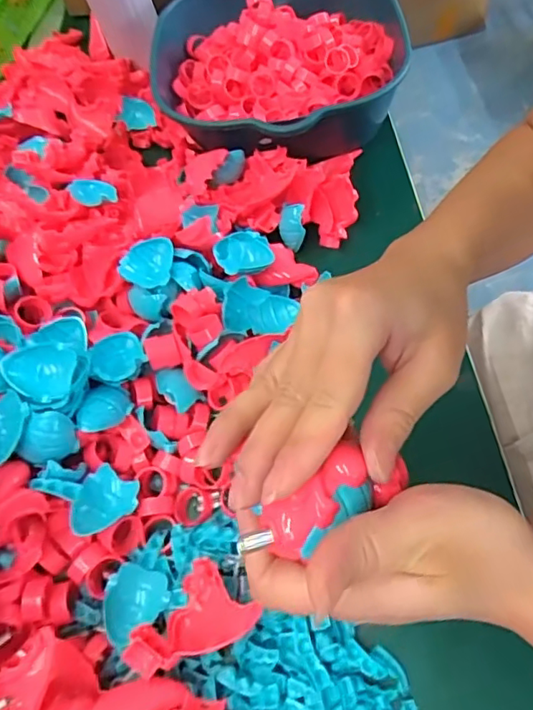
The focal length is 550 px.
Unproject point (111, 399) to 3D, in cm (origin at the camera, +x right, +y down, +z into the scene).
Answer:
(-10.7, 2.9, 41.7)

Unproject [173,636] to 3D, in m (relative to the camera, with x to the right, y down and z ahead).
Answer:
(-0.053, 0.169, 0.371)

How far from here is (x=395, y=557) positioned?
0.20 meters

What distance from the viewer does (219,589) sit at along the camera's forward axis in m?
0.37

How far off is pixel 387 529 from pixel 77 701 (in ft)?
0.81

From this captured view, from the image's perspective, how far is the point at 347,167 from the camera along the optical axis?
1.673ft

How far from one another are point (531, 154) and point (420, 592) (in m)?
0.28

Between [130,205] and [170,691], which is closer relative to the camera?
[170,691]

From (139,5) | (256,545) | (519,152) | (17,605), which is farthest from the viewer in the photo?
(139,5)

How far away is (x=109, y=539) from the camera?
40.7 centimetres

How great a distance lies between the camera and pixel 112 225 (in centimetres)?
46.4

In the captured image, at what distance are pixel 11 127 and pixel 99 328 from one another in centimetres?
29.3

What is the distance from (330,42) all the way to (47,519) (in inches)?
19.15

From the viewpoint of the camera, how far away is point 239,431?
242mm

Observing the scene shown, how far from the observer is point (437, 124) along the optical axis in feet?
4.91

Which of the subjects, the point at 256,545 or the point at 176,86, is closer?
the point at 256,545

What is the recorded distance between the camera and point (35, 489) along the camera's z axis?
389 mm

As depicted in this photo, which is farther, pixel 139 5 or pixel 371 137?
pixel 139 5

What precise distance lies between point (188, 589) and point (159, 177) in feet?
1.23

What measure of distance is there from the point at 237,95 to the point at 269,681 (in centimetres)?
48.3

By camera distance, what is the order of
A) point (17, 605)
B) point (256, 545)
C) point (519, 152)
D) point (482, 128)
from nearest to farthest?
1. point (256, 545)
2. point (519, 152)
3. point (17, 605)
4. point (482, 128)

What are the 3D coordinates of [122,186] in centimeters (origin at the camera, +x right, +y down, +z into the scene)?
(-13.0, -15.7, 50.9)

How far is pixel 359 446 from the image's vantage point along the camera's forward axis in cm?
22.8
